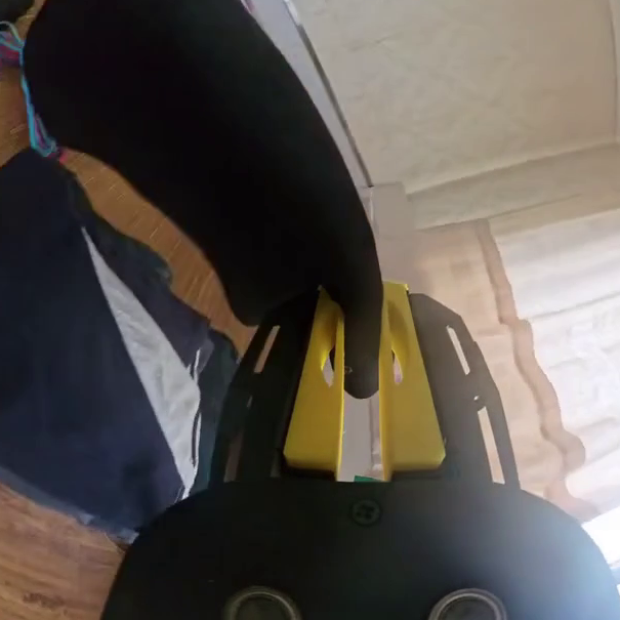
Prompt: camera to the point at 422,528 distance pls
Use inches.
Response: Roughly 1.7 inches from the viewpoint.

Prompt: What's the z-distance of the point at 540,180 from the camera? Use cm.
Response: 141.7 centimetres, roughly.

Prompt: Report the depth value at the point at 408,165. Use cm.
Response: Depth: 188.0 centimetres.

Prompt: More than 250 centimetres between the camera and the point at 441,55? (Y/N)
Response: N

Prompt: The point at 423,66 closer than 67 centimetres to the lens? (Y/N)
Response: N

